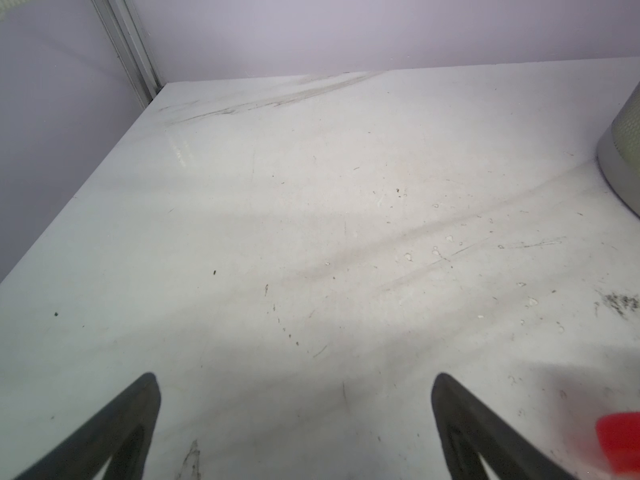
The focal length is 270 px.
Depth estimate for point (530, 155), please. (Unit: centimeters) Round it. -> 25cm
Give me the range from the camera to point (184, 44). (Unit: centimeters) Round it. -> 36cm
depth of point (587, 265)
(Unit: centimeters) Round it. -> 18cm
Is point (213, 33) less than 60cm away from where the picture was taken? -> yes
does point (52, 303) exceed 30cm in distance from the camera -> no
